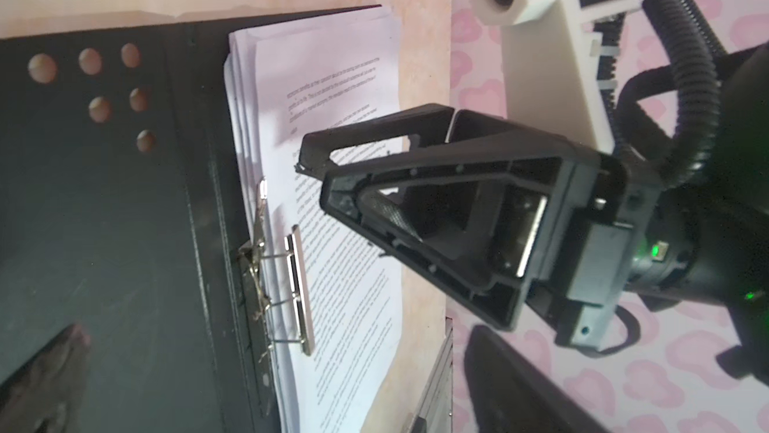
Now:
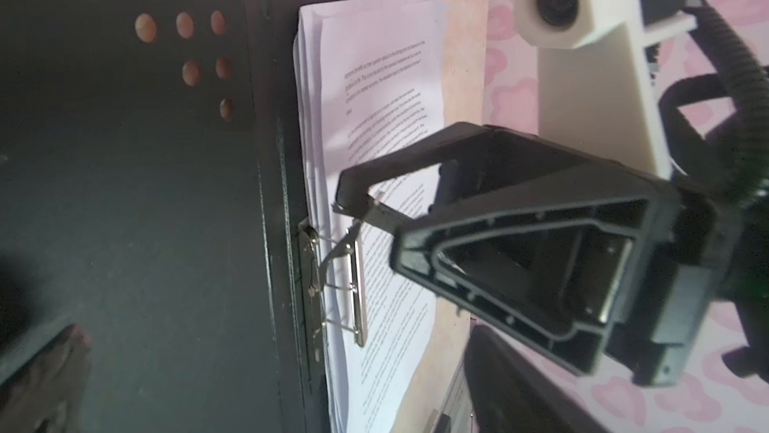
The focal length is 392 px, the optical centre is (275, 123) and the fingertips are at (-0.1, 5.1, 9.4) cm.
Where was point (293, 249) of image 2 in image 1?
[234, 273]
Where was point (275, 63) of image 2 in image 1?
[204, 90]
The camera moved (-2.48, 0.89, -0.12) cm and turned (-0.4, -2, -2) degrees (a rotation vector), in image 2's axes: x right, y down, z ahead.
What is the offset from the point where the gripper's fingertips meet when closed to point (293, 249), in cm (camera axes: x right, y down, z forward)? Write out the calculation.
In image 1: (234, 273)
Lens distortion: small
Without the rotation = (234, 273) rotated by (0.4, 2, 2) degrees = (243, 268)
Parallax in x = 243 - 293 = -50 px
Pixels from centre = 243 - 275 = -32 px
Depth = (focal length * move right - pixels from centre * move ahead) / parallax = (392 * (-2.48) - (-32) * (-0.12)) / (-50) = (-972.16 - 3.84) / (-50) = -976 / (-50) = 19.5 cm
Right of the camera: about 0.9 cm
Down from the camera: about 5.8 cm
From the fingertips = (right, down, depth) - fingertips = (0.9, 5.8, 19.5) - (-0.1, 5.1, 9.4) = (1.0, 0.7, 10.1) cm
Is that point where the fingertips would close? no
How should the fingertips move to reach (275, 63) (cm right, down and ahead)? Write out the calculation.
In image 1: (204, 90)
Lens distortion: small
Without the rotation = (204, 90) rotated by (0.4, 2, 2) degrees = (219, 85)
Parallax in x = 219 - 275 = -56 px
Pixels from centre = 219 - 275 = -56 px
Depth = (focal length * move right - pixels from centre * move ahead) / parallax = (392 * (-2.48) - (-56) * (-0.12)) / (-56) = (-972.16 - 6.72) / (-56) = -978.88 / (-56) = 17.5 cm
Right of the camera: about 0.0 cm
Down from the camera: about -2.5 cm
From the fingertips = (right, down, depth) - fingertips = (0.0, -2.5, 17.5) - (-0.1, 5.1, 9.4) = (0.1, -7.6, 8.1) cm
Is that point where the fingertips would close? no
